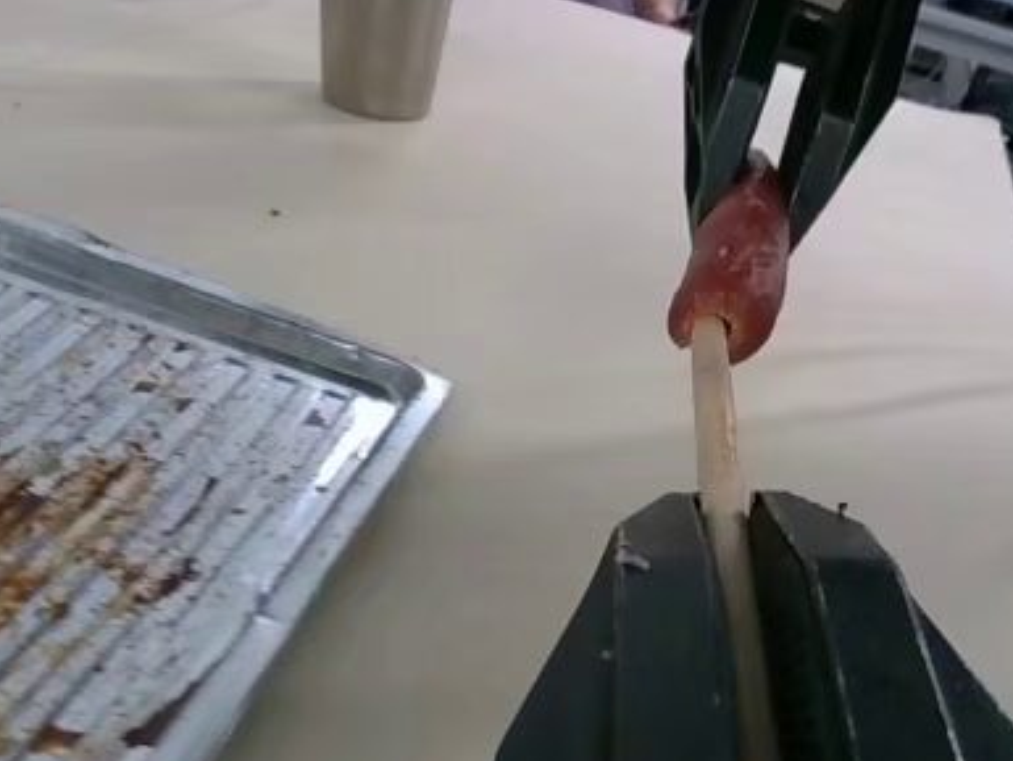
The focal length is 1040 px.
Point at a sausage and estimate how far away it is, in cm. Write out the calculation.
Position in the image: (743, 243)
Edges: (696, 241), (785, 273)
Size in pixels = √((785 − 696)² + (273 − 241)²) = 95 px
True size ≈ 1.5 cm
Depth = focal length × true size ÷ size in pixels = 1040 × 1.5 ÷ 95 = 16.4 cm
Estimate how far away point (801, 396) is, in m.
0.321
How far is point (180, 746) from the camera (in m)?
0.163
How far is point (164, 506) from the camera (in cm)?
21.1
